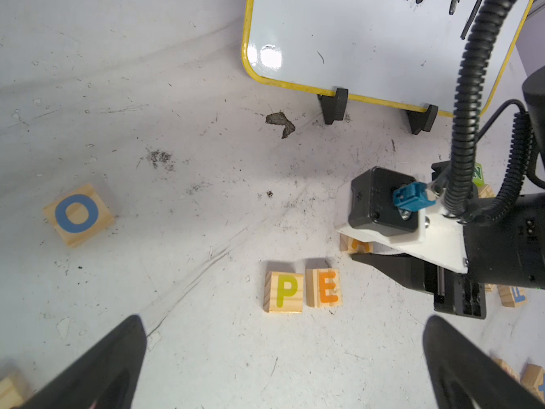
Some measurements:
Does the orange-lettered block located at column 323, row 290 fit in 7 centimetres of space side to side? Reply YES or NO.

YES.

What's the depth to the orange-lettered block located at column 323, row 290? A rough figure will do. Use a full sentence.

In camera coordinates, the orange-lettered block located at column 323, row 290 has a depth of 10 inches.

